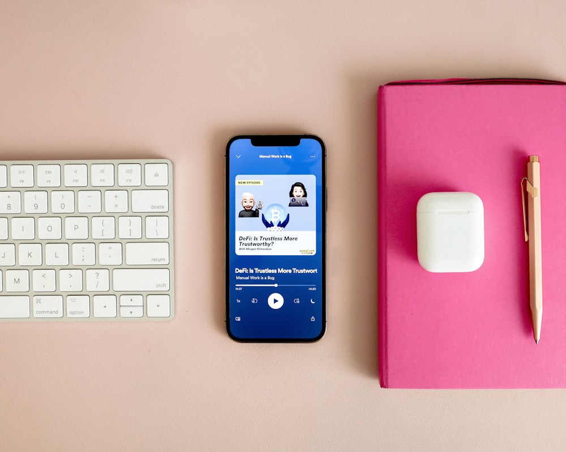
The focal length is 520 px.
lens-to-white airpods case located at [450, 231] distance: 34 cm
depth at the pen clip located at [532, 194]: 35 cm
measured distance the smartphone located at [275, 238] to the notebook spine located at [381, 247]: 8 cm
